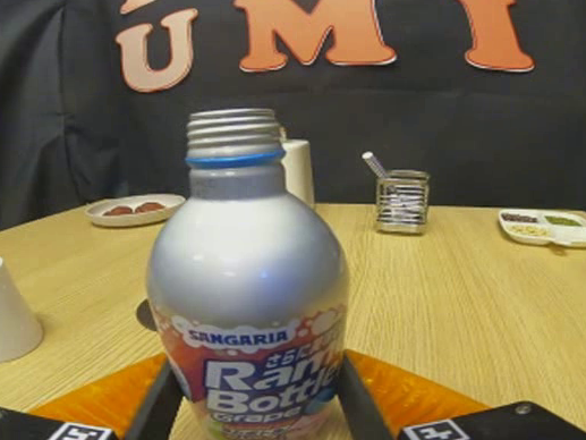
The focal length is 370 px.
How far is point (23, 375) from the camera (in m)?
0.211
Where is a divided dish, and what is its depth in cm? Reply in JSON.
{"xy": [550, 226], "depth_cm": 40.5}
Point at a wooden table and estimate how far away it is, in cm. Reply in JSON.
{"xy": [534, 315], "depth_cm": 23.4}
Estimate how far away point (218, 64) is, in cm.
80.7
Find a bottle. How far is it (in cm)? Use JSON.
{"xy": [248, 292], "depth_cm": 9.4}
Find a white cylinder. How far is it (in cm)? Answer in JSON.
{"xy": [298, 170], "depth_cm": 56.7}
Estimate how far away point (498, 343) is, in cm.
21.4
